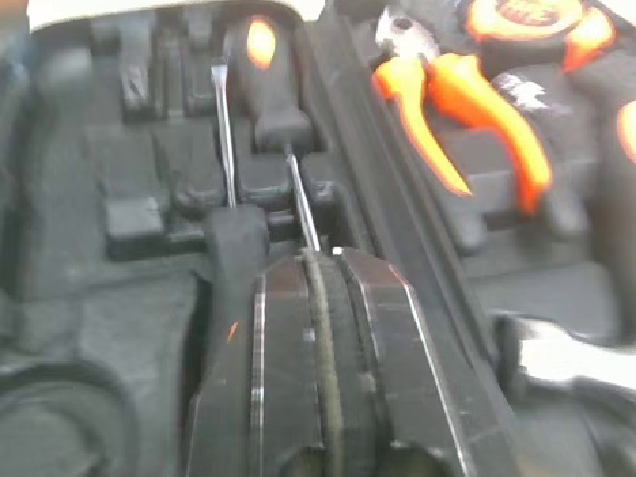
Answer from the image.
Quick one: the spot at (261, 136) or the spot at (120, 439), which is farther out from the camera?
spot at (261, 136)
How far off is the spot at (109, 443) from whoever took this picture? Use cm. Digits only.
13.7
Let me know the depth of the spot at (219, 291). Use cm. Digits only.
15.6
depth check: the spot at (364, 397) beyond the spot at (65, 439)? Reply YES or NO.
NO
